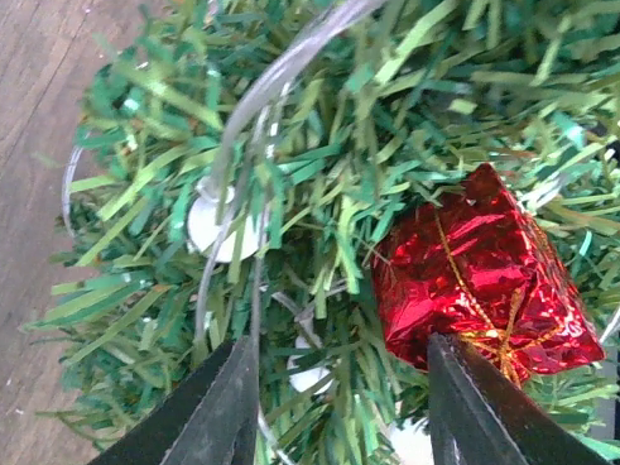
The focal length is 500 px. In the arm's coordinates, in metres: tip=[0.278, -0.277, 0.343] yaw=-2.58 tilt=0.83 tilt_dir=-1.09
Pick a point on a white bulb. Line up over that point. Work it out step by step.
White bulb: at (203, 230)
Spot straight below the gripper: (335, 369)
Offset right in the image ≈ -0.027 m
Offset up in the image ≈ 0.023 m
Image right, in the arm's axes = (cos(yaw), sin(yaw)) = (cos(-2.58), sin(-2.58)) = (-0.846, -0.533)
Image up, in the arm's axes = (-sin(yaw), cos(yaw)) = (0.533, -0.846)
Move = offset right * image right + offset up * image up = -0.027 * (-0.846, -0.533) + 0.023 * (0.533, -0.846) = (0.035, -0.005) m
Goal = tip + move = (0.278, -0.277) + (0.035, -0.005) = (0.313, -0.282) m
Distance to move = sqrt(0.035^2 + (-0.005)^2) = 0.035 m
Already lined up (within 0.02 m)? 0.035 >= 0.02, so no
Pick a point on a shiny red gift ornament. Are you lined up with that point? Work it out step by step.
Shiny red gift ornament: at (467, 268)
Spot straight below the gripper: (335, 369)
Offset right in the image ≈ 0.022 m
Offset up in the image ≈ 0.016 m
Image right, in the arm's axes = (cos(yaw), sin(yaw)) = (cos(-2.58), sin(-2.58)) = (-0.846, -0.533)
Image up, in the arm's axes = (-sin(yaw), cos(yaw)) = (0.533, -0.846)
Move = offset right * image right + offset up * image up = 0.022 * (-0.846, -0.533) + 0.016 * (0.533, -0.846) = (-0.010, -0.025) m
Goal = tip + move = (0.278, -0.277) + (-0.010, -0.025) = (0.268, -0.302) m
Distance to move = sqrt((-0.010)^2 + (-0.025)^2) = 0.027 m
Lined up (within 0.02 m)? 0.027 >= 0.02, so no
